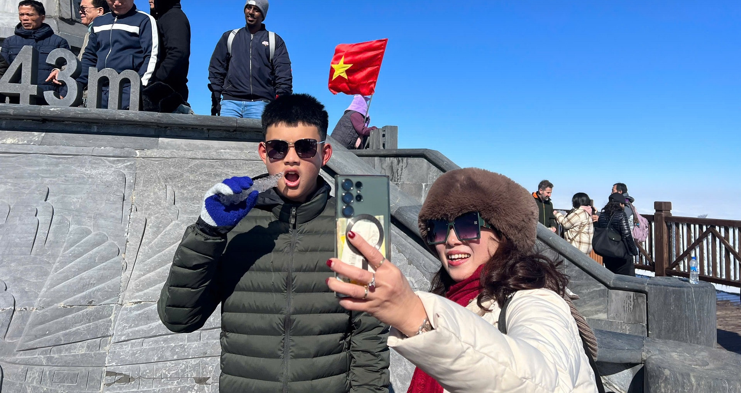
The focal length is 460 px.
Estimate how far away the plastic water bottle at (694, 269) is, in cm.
527.3
